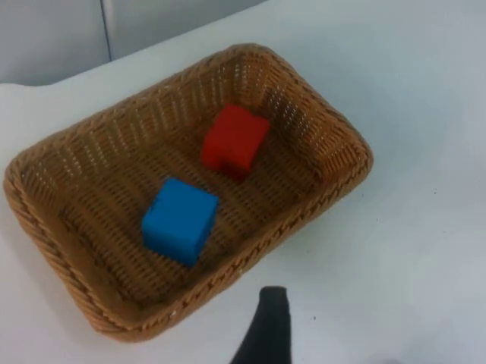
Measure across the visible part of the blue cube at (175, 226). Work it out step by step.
Physical size ≈ 6.4 cm
Edge pixels: (163, 254), (193, 187)
Size in pixels = √((193 - 163)² + (254 - 187)²) = 73 px
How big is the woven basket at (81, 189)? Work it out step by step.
Physical size ≈ 28.9 cm
Edge pixels: (55, 269), (311, 88)
Size in pixels = √((311 - 55)² + (269 - 88)²) = 314 px
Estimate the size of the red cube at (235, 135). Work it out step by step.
Physical size ≈ 6.6 cm
Edge pixels: (219, 172), (247, 110)
Size in pixels = √((247 - 219)² + (172 - 110)²) = 68 px
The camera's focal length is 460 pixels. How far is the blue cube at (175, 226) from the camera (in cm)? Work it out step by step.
Depth = focal length × physical size / size in pixels = 460 × 6.4 / 73 = 40.3 cm
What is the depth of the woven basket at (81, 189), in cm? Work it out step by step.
Depth = focal length × physical size / size in pixels = 460 × 28.9 / 314 = 42.3 cm
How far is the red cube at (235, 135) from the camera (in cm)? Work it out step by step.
Depth = focal length × physical size / size in pixels = 460 × 6.6 / 68 = 44.6 cm
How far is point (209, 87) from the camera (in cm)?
48.1
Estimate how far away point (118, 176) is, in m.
0.452
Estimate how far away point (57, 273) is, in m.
0.345
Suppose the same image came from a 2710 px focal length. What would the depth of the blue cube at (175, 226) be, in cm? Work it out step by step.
Depth = focal length × physical size / size in pixels = 2710 × 6.4 / 73 = 237.6 cm
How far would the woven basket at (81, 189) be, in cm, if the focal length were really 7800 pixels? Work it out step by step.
Depth = focal length × physical size / size in pixels = 7800 × 28.9 / 314 = 717.9 cm
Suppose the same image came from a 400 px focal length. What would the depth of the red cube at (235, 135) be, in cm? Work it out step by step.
Depth = focal length × physical size / size in pixels = 400 × 6.6 / 68 = 38.8 cm
